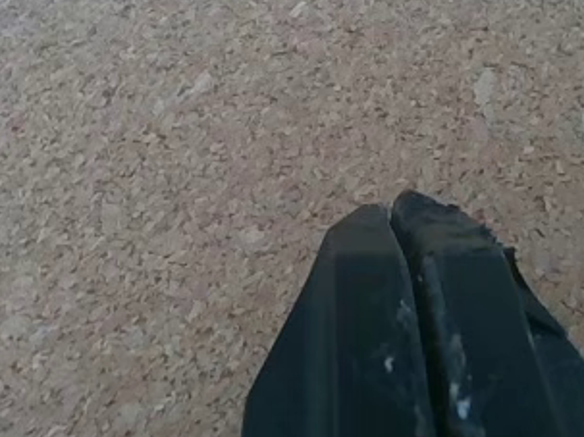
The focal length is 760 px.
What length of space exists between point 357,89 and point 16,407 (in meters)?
0.071

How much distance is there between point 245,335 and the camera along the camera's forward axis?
0.103 metres

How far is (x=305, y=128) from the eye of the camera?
125mm

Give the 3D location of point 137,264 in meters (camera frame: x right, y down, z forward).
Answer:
(-0.022, 0.007, 0.113)

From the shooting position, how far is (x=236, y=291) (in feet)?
0.353

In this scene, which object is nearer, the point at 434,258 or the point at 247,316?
the point at 434,258

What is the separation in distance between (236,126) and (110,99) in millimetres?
25

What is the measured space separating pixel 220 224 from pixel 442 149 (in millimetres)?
36

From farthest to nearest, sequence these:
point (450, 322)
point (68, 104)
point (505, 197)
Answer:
point (68, 104) > point (505, 197) > point (450, 322)

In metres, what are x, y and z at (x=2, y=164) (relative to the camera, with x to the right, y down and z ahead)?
(-0.048, -0.009, 0.130)

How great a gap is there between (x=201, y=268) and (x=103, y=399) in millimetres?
22

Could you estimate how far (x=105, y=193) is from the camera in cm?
12.2

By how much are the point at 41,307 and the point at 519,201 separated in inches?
2.77

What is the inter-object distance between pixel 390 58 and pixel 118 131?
0.159ft

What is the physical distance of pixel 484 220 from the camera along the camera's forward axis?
0.355ft

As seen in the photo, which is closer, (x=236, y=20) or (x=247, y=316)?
(x=247, y=316)

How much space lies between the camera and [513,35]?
131 millimetres

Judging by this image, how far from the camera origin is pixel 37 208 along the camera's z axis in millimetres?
123

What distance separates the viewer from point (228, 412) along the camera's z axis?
97 millimetres

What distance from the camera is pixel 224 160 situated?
12.3 centimetres

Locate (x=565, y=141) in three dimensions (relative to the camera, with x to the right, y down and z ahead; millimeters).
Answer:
(42, -12, 115)

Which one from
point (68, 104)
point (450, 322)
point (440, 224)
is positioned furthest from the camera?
point (68, 104)

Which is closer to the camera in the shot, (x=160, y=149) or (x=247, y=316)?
(x=247, y=316)
